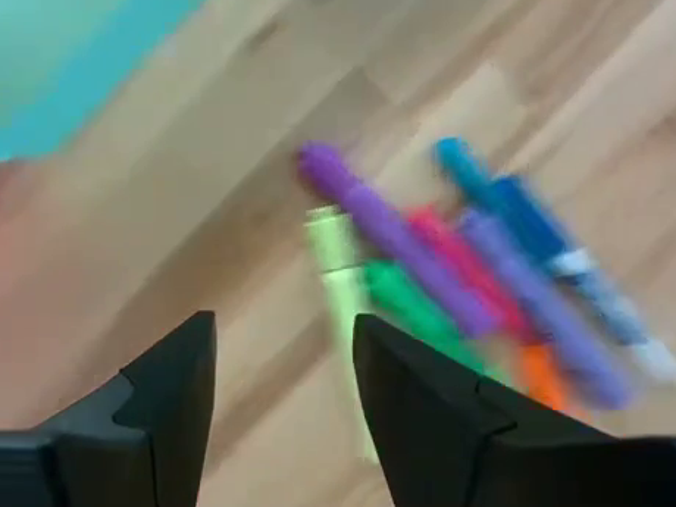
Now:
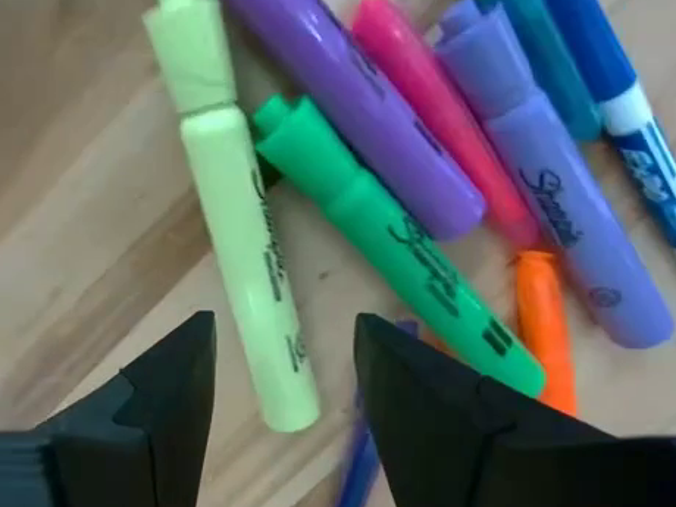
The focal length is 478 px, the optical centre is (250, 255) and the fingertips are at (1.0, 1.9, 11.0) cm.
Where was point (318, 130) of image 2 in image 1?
[398, 277]
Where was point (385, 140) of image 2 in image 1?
[434, 282]
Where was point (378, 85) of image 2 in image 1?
[430, 254]
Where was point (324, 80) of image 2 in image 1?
[399, 252]
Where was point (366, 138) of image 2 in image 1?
[424, 282]
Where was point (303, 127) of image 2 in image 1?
[391, 276]
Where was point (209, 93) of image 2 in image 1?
[339, 260]
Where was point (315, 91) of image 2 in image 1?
[395, 258]
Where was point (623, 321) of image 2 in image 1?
[595, 391]
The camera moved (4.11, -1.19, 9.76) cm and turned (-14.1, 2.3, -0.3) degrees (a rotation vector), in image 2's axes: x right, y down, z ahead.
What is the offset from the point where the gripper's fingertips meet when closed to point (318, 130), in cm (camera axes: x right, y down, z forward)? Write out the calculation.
Match in image 1: (398, 277)
Lens distortion: small
Without the rotation = (398, 277) rotated by (14.1, -2.3, 0.3) degrees = (380, 159)
Shift in x = 380 - 318 = 62 px
Pixels from centre = 380 - 250 = 130 px
Depth = (focal length * move right - pixels from centre * move ahead) / shift = (478 * 4.11 - 130 * 9.76) / 62 = (1964.58 - 1268.8) / 62 = 695.78 / 62 = 11.2 cm
Right of the camera = (x - centre x) * depth / focal length = (318 - 250) * 11.2 / 478 = 1.6 cm
Down from the camera = (y - centre y) * depth / focal length = (130 - 255) * 11.2 / 478 = -2.9 cm
Offset = (right, down, depth) - fingertips = (1.6, -2.9, 11.2) - (1.0, 1.9, 11.0) = (0.6, -4.8, 0.2) cm
Would the fingertips close on that exact spot? no
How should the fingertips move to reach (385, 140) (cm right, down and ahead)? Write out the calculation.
Match in image 1: (434, 282)
Lens distortion: small
Without the rotation = (434, 282) rotated by (14.1, -2.3, 0.3) degrees = (415, 165)
Shift in x = 415 - 385 = 30 px
Pixels from centre = 415 - 250 = 165 px
Depth = (focal length * move right - pixels from centre * move ahead) / shift = (478 * 4.11 - 165 * 9.76) / 30 = (1964.58 - 1610.4) / 30 = 354.18 / 30 = 11.8 cm
Right of the camera = (x - centre x) * depth / focal length = (385 - 250) * 11.8 / 478 = 3.3 cm
Down from the camera = (y - centre y) * depth / focal length = (140 - 255) * 11.8 / 478 = -2.8 cm
Offset = (right, down, depth) - fingertips = (3.3, -2.8, 11.8) - (1.0, 1.9, 11.0) = (2.3, -4.7, 0.8) cm
Would the fingertips close on that exact spot? no
